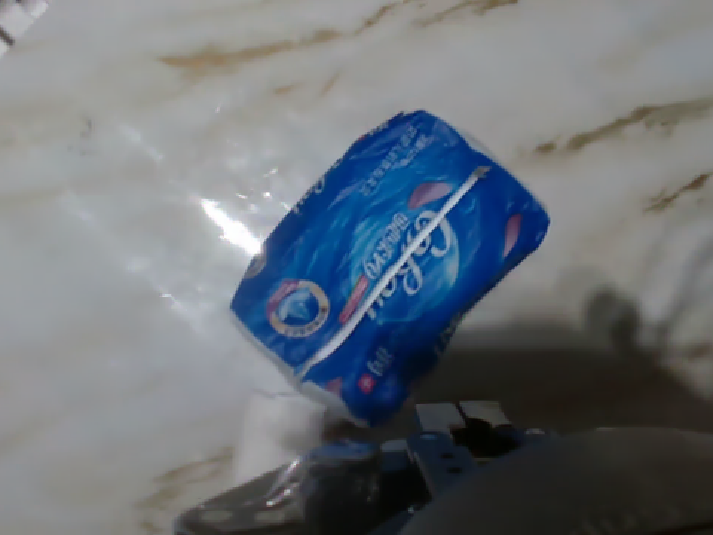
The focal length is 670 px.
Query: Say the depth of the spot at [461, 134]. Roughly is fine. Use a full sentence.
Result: The distance between the lens and the spot at [461, 134] is 33 cm.
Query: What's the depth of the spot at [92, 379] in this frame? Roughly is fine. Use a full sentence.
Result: The spot at [92, 379] appears at a camera distance of 35 cm.
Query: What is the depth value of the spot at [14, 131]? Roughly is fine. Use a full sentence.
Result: The camera is separated from the spot at [14, 131] by 35 cm.
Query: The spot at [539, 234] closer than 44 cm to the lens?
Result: Yes
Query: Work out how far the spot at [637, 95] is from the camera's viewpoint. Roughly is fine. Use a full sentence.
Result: In camera coordinates, the spot at [637, 95] has a depth of 38 cm.
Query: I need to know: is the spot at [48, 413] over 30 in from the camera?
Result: No
